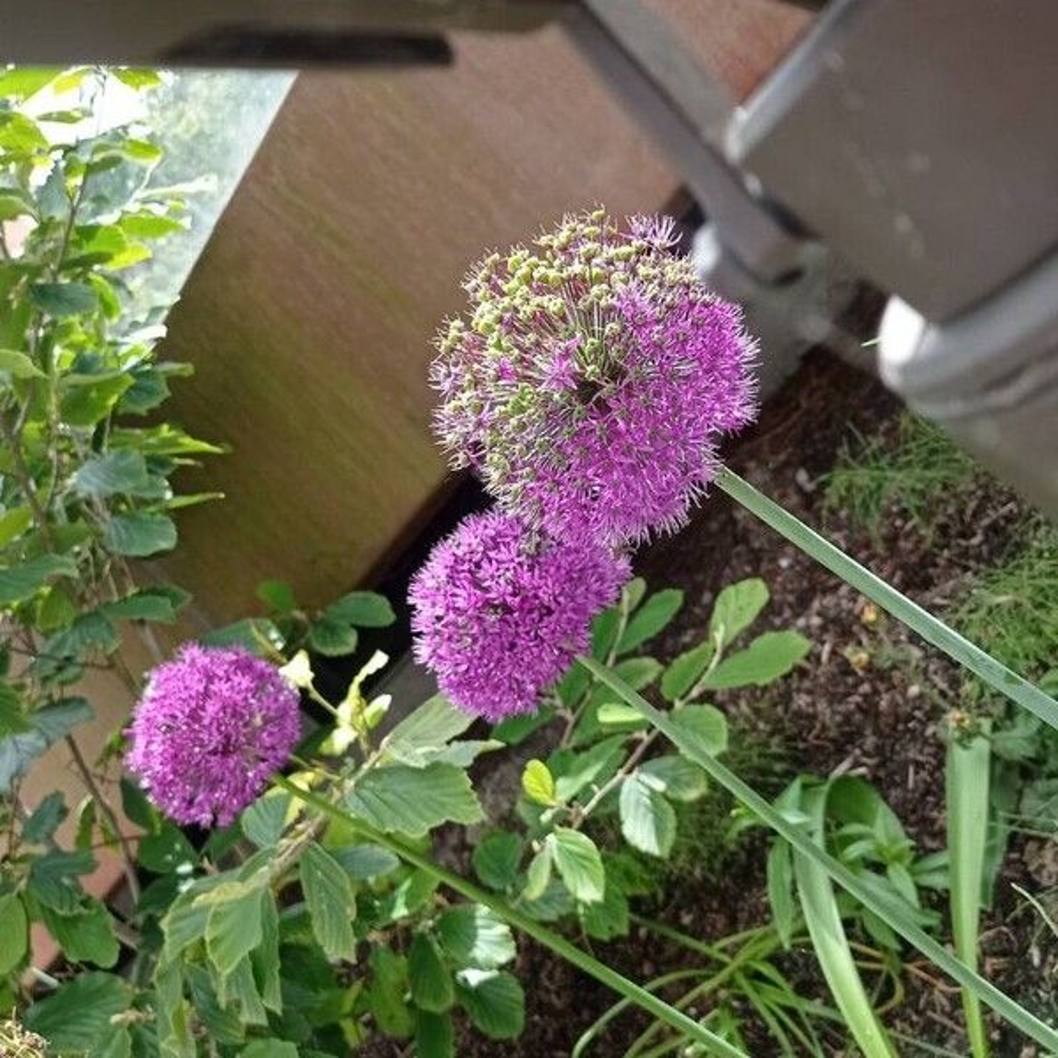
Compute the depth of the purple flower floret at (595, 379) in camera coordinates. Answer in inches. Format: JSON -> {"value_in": 31.7}
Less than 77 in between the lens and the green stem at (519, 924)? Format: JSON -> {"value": true}
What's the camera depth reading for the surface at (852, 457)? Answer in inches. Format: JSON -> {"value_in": 52.1}
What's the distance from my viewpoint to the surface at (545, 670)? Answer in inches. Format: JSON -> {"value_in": 36.0}
